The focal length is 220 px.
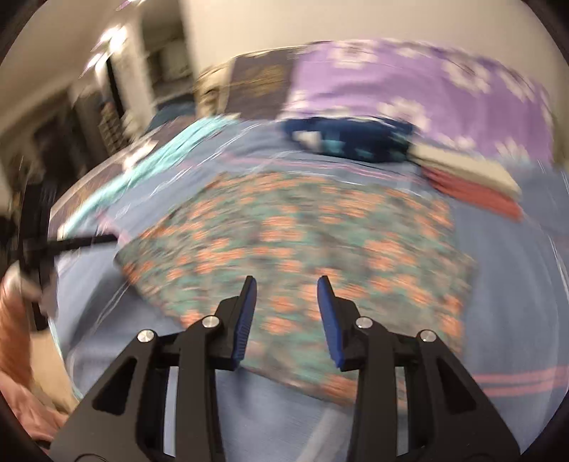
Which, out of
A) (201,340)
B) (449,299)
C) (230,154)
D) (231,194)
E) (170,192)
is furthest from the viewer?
(230,154)

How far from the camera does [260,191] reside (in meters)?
0.365

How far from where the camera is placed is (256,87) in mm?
1101

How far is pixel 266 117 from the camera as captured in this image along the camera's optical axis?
3.537ft

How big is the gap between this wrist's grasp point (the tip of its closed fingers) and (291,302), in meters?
0.077

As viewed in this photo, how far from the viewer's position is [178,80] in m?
2.860

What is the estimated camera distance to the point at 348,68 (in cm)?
82.7

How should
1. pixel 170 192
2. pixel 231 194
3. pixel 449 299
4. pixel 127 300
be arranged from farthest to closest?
pixel 170 192 → pixel 231 194 → pixel 127 300 → pixel 449 299

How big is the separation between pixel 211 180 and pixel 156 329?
1.026 feet

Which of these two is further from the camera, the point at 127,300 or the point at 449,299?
the point at 127,300

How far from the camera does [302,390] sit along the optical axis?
0.131m

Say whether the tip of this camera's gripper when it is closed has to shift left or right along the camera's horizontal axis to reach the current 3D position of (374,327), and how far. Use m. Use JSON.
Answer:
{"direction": "right", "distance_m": 0.032}

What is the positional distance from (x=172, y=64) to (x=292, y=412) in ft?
14.477

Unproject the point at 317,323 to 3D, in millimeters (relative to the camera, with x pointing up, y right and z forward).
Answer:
(-86, 29, 177)

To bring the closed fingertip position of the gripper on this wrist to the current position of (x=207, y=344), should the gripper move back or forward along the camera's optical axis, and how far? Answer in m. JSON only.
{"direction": "back", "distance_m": 0.066}

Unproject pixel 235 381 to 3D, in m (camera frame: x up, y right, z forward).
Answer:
(-0.124, -0.038, 0.138)

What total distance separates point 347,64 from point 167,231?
1.073m

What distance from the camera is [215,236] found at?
0.282 m

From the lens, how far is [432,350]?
53mm

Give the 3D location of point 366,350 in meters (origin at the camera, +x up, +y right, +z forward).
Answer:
(-0.042, 0.027, 0.060)

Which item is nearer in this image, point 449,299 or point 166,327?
point 449,299

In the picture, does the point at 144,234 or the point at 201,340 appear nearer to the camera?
the point at 201,340

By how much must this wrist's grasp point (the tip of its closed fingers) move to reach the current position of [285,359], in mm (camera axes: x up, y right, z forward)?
(-72, 0, 24)

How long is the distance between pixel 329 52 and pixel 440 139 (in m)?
0.708

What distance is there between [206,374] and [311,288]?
164mm

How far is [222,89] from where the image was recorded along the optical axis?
3.933 feet

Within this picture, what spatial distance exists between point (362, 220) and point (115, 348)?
34.2 cm
